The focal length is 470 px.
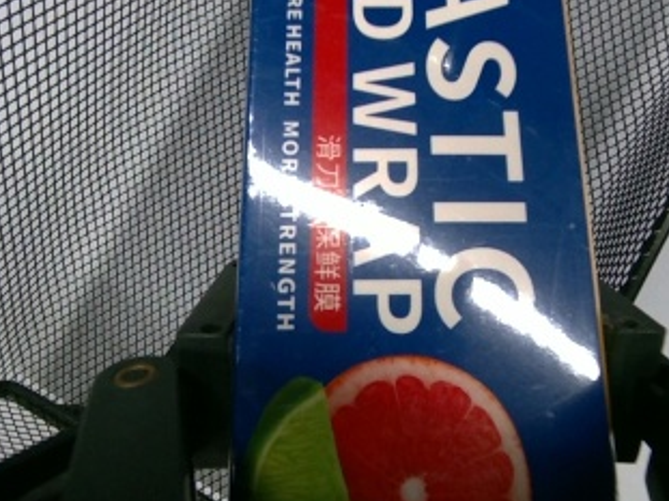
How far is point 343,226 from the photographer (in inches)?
2.54

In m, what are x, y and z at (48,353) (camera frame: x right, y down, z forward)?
(-0.120, 0.044, 0.202)

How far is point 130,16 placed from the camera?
201 mm

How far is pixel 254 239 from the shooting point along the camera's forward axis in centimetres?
6.6

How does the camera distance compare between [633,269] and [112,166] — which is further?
[112,166]

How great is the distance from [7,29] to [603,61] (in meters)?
0.24

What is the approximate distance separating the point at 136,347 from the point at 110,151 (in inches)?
3.27

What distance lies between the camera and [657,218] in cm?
11.1

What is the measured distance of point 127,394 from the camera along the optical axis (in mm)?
62

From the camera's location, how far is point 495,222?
6.3cm

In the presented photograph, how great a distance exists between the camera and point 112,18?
0.20m

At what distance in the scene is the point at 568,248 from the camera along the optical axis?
63mm

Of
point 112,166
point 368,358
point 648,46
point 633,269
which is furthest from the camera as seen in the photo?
point 112,166

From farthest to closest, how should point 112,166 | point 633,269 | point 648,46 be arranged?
1. point 112,166
2. point 648,46
3. point 633,269

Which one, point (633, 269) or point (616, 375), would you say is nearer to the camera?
point (616, 375)

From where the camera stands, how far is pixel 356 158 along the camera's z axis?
0.217 ft

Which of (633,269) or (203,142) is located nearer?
(633,269)

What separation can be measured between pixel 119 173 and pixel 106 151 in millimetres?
11

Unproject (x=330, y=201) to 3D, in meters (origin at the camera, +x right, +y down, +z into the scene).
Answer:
(0.000, -0.007, 0.065)

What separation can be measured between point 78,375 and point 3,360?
1.41 inches

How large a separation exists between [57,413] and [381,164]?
19.1cm

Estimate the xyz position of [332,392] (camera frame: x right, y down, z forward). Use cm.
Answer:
(0.0, 1.8, 6.0)

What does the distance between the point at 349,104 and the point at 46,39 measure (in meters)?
0.20
